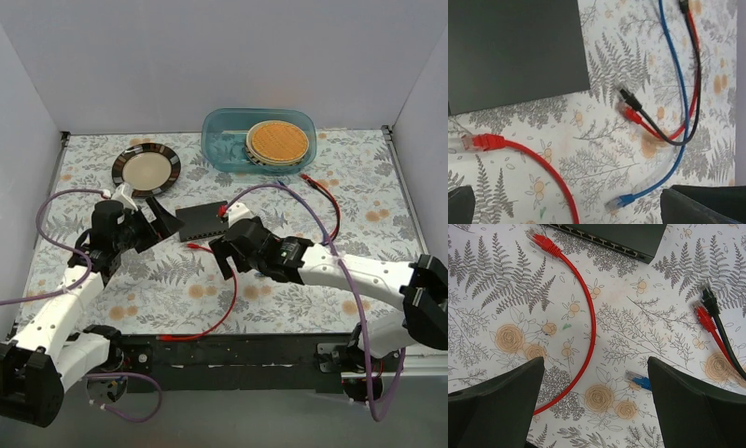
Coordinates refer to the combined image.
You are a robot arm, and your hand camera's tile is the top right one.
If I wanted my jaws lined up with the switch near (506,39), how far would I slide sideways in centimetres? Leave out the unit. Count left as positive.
5.2
